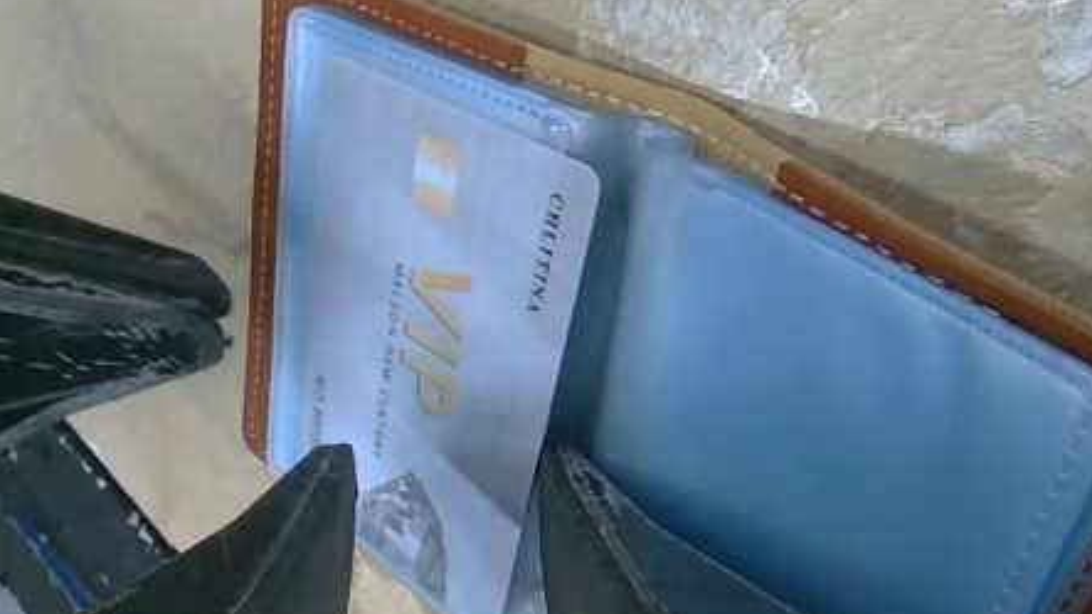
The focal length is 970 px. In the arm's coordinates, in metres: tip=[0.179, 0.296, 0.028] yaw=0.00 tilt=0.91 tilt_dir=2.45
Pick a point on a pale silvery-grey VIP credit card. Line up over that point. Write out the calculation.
Pale silvery-grey VIP credit card: pixel (435, 230)
Spot straight below the gripper: (470, 454)
Offset right in the image ≈ -0.006 m
Offset up in the image ≈ 0.035 m
Image right, in the arm's axes = (cos(yaw), sin(yaw)) = (cos(0.00), sin(0.00)) = (1.000, 0.000)
Image up, in the arm's axes = (-sin(yaw), cos(yaw)) = (0.000, 1.000)
Move = offset right · image right + offset up · image up = -0.006 · (1.000, 0.000) + 0.035 · (0.000, 1.000) = (-0.006, 0.035) m
Target = tip + move = (0.179, 0.296) + (-0.006, 0.035) = (0.173, 0.331) m
Length of the move = √((-0.006)² + 0.035²) = 0.036 m
Lined up already (within 0.02 m)? 0.036 ≥ 0.02, so no
